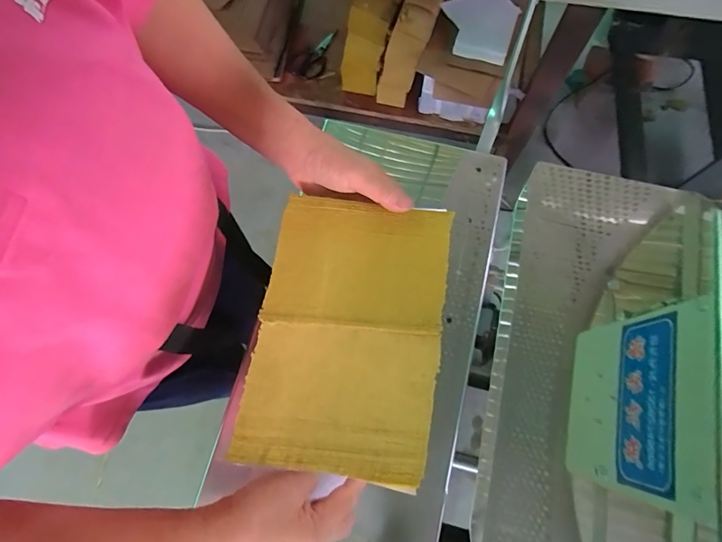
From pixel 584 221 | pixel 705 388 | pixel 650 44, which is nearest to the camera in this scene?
pixel 705 388

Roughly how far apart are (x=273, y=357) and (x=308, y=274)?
80 mm

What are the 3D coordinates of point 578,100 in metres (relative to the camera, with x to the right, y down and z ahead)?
(0.719, -0.561, 1.317)

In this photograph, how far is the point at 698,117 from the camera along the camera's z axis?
130.6cm

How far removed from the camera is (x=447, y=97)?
884 mm

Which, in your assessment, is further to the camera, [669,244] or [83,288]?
[669,244]

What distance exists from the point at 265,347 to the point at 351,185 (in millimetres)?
169

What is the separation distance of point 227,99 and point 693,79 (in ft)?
5.449

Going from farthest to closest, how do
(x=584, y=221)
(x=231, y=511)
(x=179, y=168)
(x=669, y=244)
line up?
1. (x=584, y=221)
2. (x=669, y=244)
3. (x=231, y=511)
4. (x=179, y=168)

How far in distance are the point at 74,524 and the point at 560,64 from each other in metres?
0.980

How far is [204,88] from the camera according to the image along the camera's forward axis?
1.167 feet

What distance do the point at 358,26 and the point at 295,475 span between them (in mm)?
888

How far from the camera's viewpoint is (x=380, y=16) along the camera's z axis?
82.7 centimetres

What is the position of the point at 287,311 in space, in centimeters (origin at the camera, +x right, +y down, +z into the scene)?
(-6.6, 3.6, 35.7)

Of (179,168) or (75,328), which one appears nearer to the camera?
(75,328)

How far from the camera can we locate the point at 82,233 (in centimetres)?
19.3

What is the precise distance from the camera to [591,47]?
4.424 feet

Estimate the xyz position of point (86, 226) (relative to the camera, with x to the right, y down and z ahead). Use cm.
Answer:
(-13.4, -2.1, 19.4)

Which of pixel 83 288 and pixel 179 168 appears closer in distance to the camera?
pixel 83 288

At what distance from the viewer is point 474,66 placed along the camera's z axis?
0.836m

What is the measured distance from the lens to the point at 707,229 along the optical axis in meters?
0.498

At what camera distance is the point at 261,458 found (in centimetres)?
32.4

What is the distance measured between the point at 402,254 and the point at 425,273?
0.027 m
